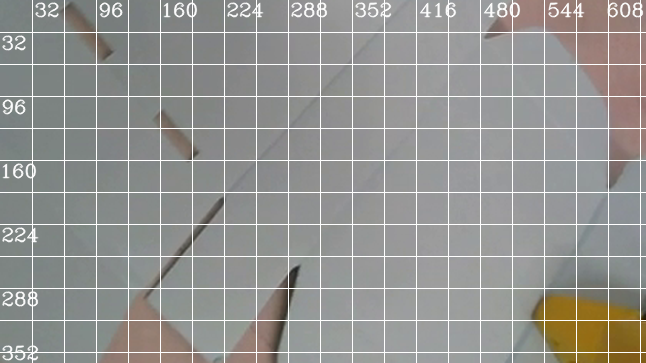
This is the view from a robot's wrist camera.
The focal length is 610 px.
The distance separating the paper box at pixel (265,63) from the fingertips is 16 centimetres.
